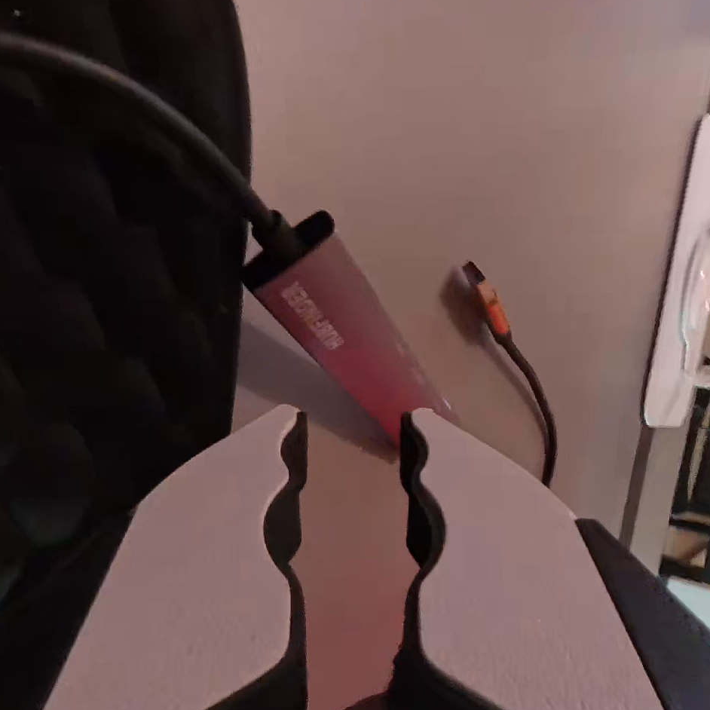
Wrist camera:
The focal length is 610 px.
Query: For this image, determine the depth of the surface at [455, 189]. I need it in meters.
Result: 0.221 meters
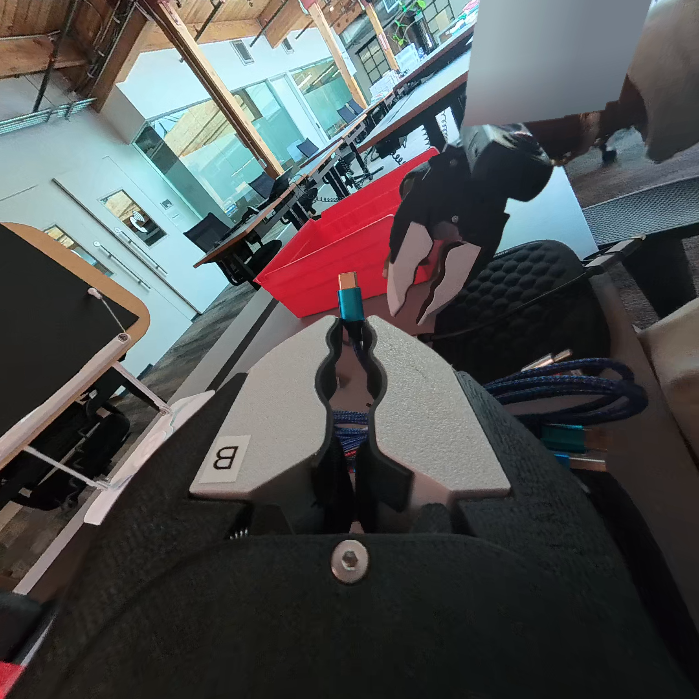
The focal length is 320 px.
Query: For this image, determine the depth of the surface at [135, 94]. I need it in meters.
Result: 4.408 meters
